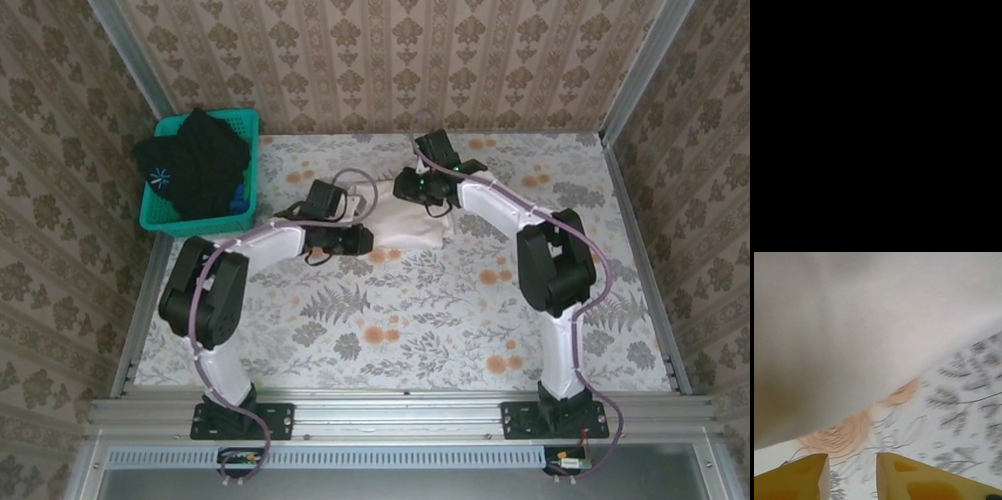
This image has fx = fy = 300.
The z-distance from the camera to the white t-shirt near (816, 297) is 4 inches.
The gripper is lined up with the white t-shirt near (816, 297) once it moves 1 inch left and 2 inches up.
